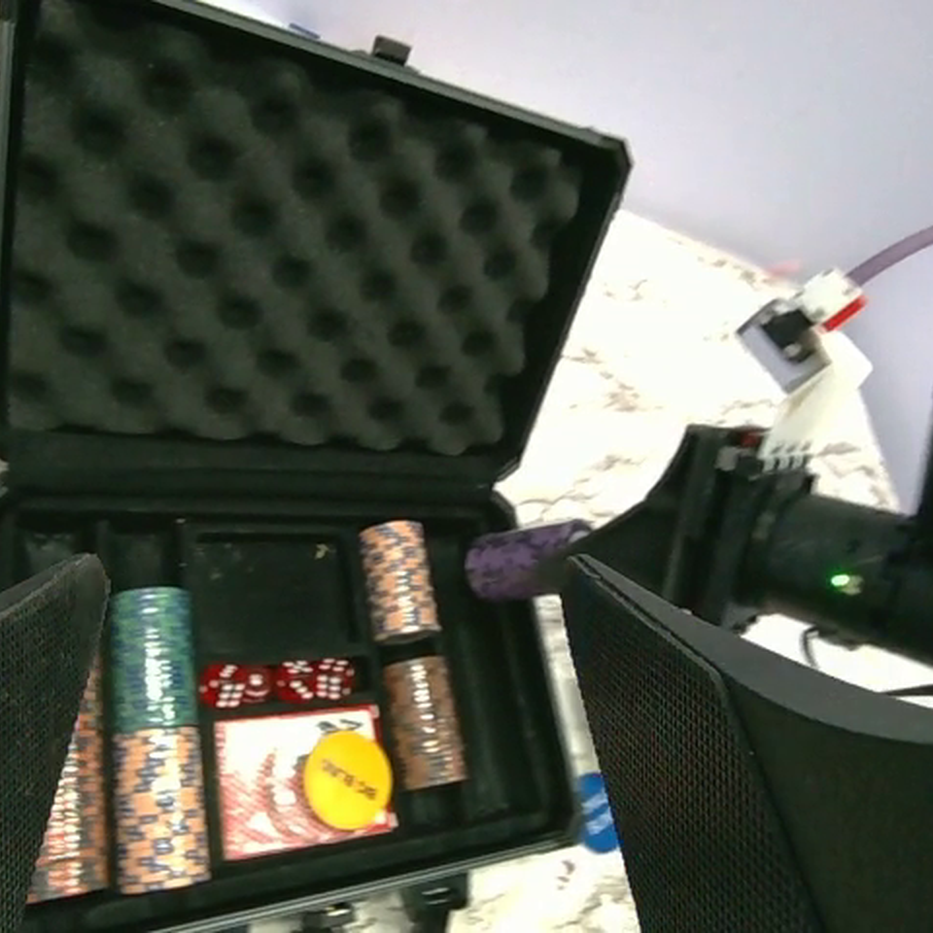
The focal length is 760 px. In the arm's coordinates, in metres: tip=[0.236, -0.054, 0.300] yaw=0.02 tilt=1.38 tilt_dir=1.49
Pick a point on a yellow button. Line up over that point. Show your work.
Yellow button: pixel (345, 768)
Going straight down, the gripper lands at: (106, 746)
Offset right in the picture ~ 0.118 m
Offset up in the picture ~ -0.005 m
Picture right, in the arm's axes = (cos(yaw), sin(yaw)) = (cos(0.02), sin(0.02)) = (1.000, 0.020)
Picture up, in the arm's axes = (-sin(yaw), cos(yaw)) = (-0.020, 1.000)
Move = offset right * picture right + offset up * picture up = 0.118 * (1.000, 0.020) + (-0.005) * (-0.020, 1.000) = (0.118, -0.003) m
Target = tip + move = (0.236, -0.054) + (0.118, -0.003) = (0.354, -0.057) m
Length of the move = sqrt(0.118**2 + (-0.003)**2) = 0.118 m
Lined up before moving (within 0.02 m)? 0.118 >= 0.02, so no
